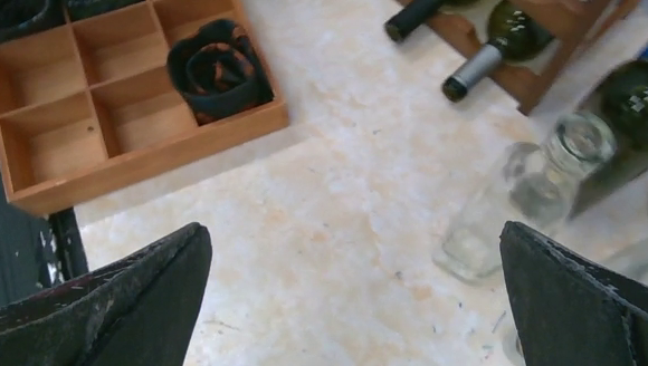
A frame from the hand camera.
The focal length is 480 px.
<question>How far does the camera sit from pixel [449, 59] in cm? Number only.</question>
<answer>55.3</answer>
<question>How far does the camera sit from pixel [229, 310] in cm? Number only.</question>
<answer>45.8</answer>
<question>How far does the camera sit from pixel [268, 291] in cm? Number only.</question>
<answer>46.3</answer>
